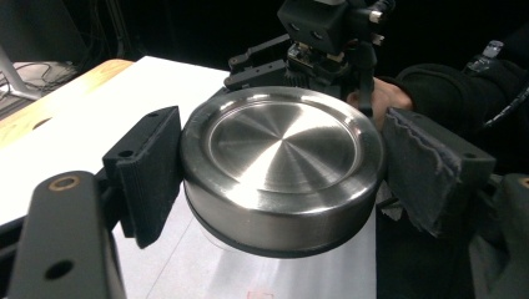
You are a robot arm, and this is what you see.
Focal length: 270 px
> how wide the round steel lid is, in centimeters? A rough figure will do.
To grasp the round steel lid, the gripper must open about 7 centimetres.
> what is distance of the round steel lid to the camera
Report lengths in centimeters. A rough figure will do.
Relative to the camera, the round steel lid sits at a depth of 10 centimetres.
